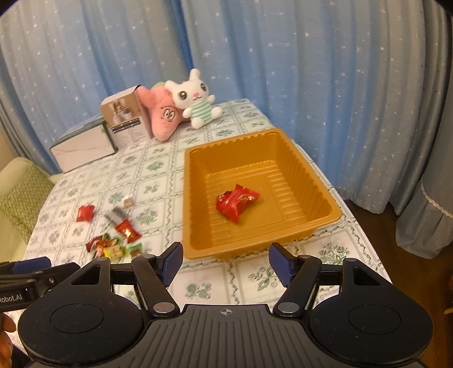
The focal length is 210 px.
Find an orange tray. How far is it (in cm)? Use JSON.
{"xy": [294, 203], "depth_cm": 36.2}
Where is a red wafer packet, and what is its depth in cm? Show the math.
Pixel: (232, 202)
Endpoints: (223, 214), (246, 187)
Span in pixels = √((246 - 223)² + (214 - 187)²) = 35 px
True span ≈ 6.2 cm
Distance from the camera = focal length · true span / span in pixels = 210 · 6.2 / 35 = 37.2 cm
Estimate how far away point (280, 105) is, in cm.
85.6
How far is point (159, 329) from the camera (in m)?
0.047
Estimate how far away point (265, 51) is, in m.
0.694
